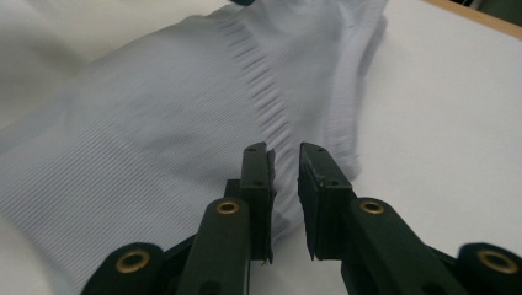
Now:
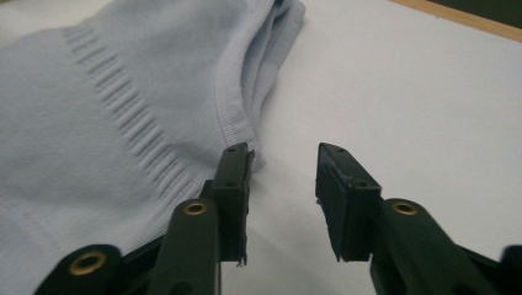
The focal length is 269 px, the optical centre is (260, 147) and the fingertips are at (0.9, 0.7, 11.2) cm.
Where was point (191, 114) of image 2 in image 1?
[311, 123]
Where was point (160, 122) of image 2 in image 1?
[290, 126]
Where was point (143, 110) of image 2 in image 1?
[280, 112]
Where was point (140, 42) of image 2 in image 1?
[282, 45]
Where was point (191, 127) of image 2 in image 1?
[307, 136]
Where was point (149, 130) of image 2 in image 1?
[281, 132]
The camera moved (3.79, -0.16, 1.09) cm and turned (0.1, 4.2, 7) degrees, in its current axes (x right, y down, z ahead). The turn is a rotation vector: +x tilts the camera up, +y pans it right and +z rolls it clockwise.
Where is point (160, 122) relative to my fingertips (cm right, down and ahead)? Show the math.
Match in image 1: (290, 126)
Lens distortion: small
Without the rotation = (290, 126) rotated by (-0.1, -4.2, -7) degrees = (267, 124)
Disparity in x = 267 - 160 = 107 px
Pixels from centre = 267 - 260 = 7 px
Depth = (focal length * move right - pixels from centre * move ahead) / disparity = (269 * 3.79 - 7 * 1.09) / 107 = (1019.51 - 7.63) / 107 = 1011.88 / 107 = 9.5 cm
Right of the camera = (x - centre x) * depth / focal length = (160 - 260) * 9.5 / 269 = -3.5 cm
Down from the camera = (y - centre y) * depth / focal length = (122 - 147) * 9.5 / 269 = -0.9 cm
Offset = (right, down, depth) - fingertips = (-3.5, -0.9, 9.5) - (0.9, 0.7, 11.2) = (-4.4, -1.6, -1.7) cm
Between the fingers? no
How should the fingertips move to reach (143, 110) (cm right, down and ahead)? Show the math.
Match in image 1: (280, 112)
Lens distortion: small
Without the rotation = (280, 112) rotated by (-0.1, -4.2, -7) degrees = (256, 112)
Disparity in x = 256 - 143 = 113 px
Pixels from centre = 256 - 260 = -4 px
Depth = (focal length * move right - pixels from centre * move ahead) / disparity = (269 * 3.79 - (-4) * 1.09) / 113 = (1019.51 - (-4.36)) / 113 = 1023.87 / 113 = 9.1 cm
Right of the camera = (x - centre x) * depth / focal length = (143 - 260) * 9.1 / 269 = -4.0 cm
Down from the camera = (y - centre y) * depth / focal length = (110 - 147) * 9.1 / 269 = -1.3 cm
Offset = (right, down, depth) - fingertips = (-4.0, -1.3, 9.1) - (0.9, 0.7, 11.2) = (-4.9, -2.0, -2.1) cm
Between the fingers? no
